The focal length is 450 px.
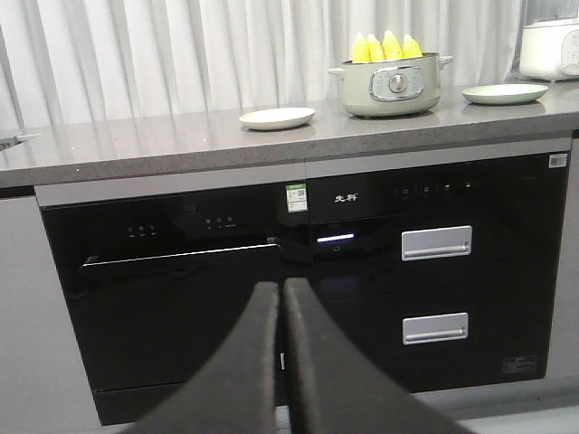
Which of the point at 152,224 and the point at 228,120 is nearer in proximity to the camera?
the point at 152,224

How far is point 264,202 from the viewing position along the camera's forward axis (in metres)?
1.01

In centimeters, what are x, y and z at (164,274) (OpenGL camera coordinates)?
(-26.4, -17.4, -104.5)

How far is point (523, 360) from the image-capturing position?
1194mm

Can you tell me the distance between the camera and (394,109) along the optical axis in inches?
41.67

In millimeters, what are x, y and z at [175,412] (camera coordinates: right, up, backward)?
(-14, -30, -63)

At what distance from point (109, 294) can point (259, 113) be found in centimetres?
58.8

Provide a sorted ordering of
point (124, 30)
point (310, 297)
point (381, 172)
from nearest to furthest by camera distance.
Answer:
point (310, 297) < point (381, 172) < point (124, 30)

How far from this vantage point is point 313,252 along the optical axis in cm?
105.9

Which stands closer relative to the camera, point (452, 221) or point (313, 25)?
point (452, 221)

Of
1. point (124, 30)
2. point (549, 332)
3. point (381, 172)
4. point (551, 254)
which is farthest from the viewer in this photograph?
point (124, 30)

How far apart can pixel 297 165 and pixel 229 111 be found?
1.958ft

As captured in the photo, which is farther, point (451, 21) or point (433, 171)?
point (451, 21)

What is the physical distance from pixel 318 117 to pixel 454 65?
2.083ft

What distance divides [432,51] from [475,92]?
41.2 cm

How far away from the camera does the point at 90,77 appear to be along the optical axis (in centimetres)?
153.7

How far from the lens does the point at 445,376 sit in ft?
3.95

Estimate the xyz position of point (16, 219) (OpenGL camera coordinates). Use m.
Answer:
(-0.566, -0.043, -0.986)

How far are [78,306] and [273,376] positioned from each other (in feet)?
3.65

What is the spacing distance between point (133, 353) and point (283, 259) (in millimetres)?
440

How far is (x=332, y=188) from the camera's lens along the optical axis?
3.310ft

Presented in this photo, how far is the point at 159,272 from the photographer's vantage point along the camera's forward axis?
1.04 meters

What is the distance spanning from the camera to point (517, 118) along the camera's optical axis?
3.131 feet
